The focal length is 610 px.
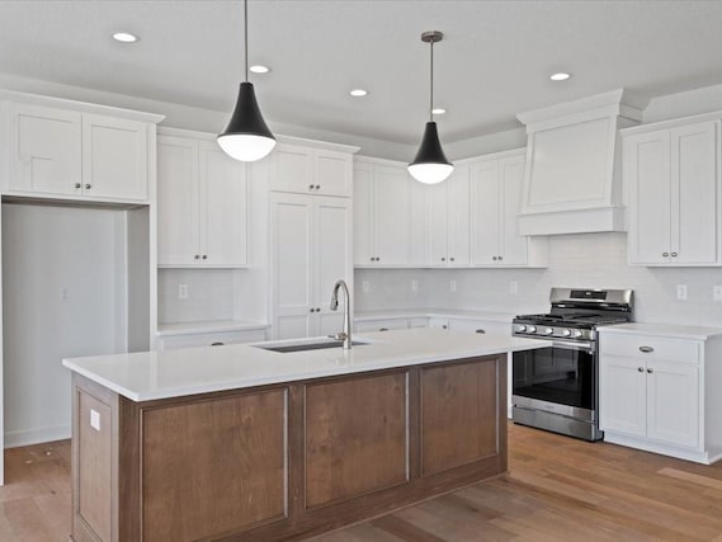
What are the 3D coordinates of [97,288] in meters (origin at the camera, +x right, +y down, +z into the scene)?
(-2.12, 0.14, 4.87)

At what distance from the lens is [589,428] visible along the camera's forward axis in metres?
4.64

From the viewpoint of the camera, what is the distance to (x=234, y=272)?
17.4 ft

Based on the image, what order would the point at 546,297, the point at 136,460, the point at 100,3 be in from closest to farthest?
the point at 136,460 → the point at 100,3 → the point at 546,297

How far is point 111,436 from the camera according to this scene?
2.48m

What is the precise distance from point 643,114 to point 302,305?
3167 millimetres

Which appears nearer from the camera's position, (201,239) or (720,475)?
(720,475)

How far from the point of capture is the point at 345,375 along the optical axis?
309cm

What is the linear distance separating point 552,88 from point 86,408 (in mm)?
3768

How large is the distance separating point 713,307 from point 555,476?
6.03 feet

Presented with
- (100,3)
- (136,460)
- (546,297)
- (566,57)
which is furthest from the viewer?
(546,297)

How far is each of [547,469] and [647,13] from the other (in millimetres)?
2784

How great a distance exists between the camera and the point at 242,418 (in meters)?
2.73

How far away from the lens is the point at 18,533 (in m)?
3.04

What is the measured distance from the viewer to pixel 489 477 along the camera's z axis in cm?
378

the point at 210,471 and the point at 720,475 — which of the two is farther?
the point at 720,475

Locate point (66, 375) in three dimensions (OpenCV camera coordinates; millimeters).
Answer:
(-2281, 806, 4701)

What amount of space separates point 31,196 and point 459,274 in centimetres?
421

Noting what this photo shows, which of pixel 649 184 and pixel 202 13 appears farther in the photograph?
pixel 649 184

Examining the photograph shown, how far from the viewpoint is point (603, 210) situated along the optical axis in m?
4.76

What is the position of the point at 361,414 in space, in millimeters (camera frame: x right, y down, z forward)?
(0, 742, 3154)

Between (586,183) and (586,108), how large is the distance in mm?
589

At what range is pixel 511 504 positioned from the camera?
3.42m
